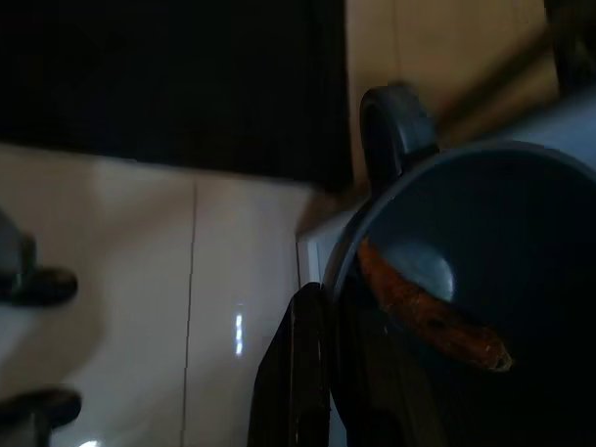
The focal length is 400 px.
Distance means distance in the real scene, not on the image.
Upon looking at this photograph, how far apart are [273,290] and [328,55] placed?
2.006 ft

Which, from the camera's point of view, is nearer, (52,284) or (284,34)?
(52,284)

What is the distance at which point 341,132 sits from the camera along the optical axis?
969mm

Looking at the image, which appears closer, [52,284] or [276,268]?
[52,284]

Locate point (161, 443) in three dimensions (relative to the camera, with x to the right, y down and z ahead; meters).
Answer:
(-0.243, 0.393, 0.703)

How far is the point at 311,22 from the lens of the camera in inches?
39.99

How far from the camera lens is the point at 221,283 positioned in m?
0.81

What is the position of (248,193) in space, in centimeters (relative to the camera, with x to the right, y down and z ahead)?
(-11.0, -6.7, 87.1)

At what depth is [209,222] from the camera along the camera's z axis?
831 millimetres

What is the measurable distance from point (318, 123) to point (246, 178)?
0.23 m

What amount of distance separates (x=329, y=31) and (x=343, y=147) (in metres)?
0.32

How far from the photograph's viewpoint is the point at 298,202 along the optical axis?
0.90 m

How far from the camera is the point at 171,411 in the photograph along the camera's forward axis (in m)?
0.72

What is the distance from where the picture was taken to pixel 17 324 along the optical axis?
2.188 ft

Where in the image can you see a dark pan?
(489, 286)

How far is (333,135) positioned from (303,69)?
182mm

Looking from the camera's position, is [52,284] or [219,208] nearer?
[52,284]

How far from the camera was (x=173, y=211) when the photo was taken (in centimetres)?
81.6
